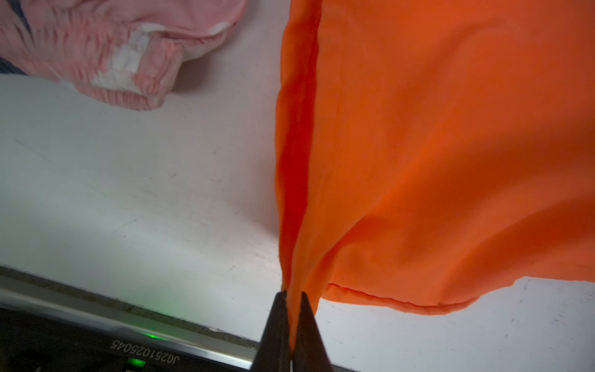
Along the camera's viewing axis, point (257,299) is 15.5 centimeters out.
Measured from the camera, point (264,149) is 13.6 centimeters away.
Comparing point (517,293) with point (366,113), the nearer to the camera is point (366,113).
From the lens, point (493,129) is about 14.0 centimeters away.
